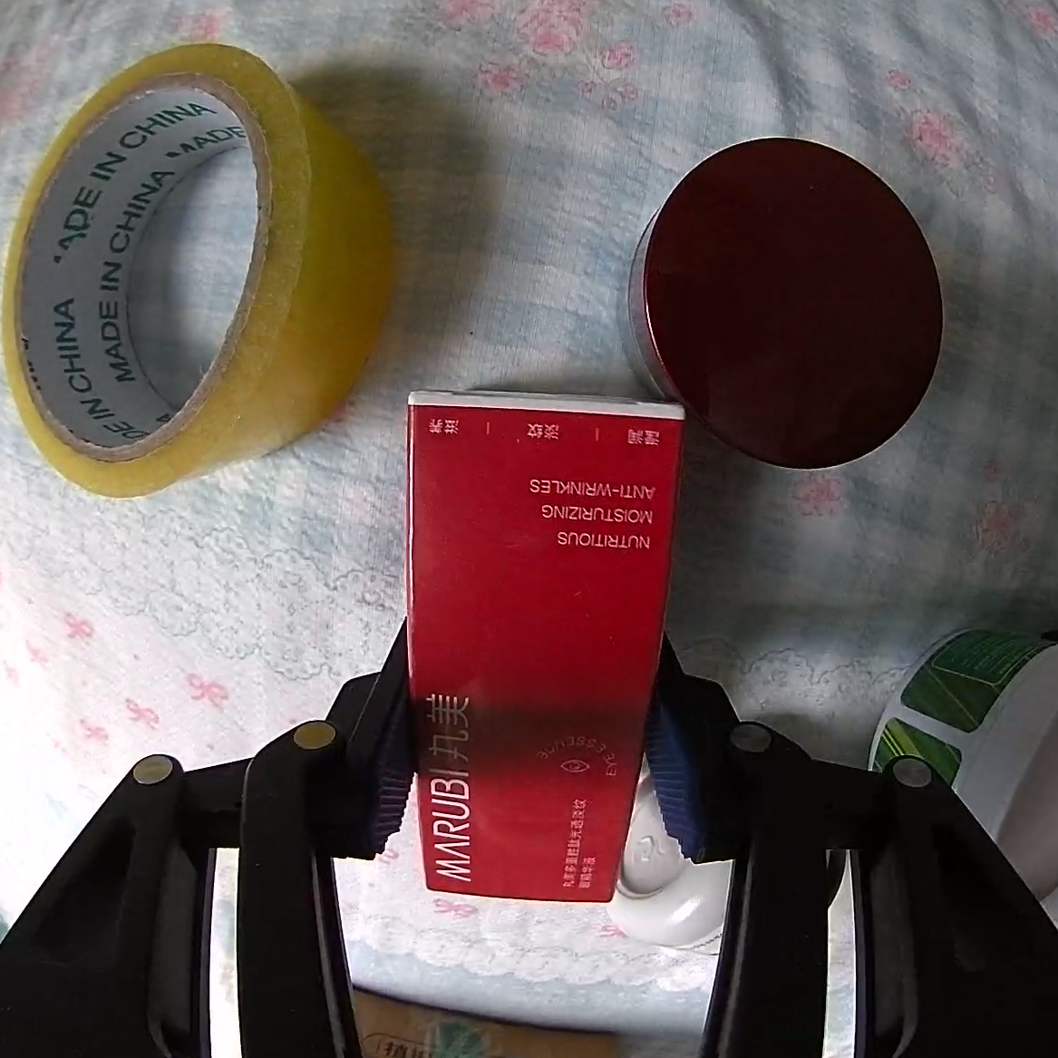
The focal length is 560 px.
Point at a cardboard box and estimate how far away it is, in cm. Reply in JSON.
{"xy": [541, 507], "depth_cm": 8.7}
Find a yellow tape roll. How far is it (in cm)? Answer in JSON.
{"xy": [319, 274], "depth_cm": 8.4}
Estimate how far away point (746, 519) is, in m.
0.12
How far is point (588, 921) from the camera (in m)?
0.15
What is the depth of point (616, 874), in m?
0.10
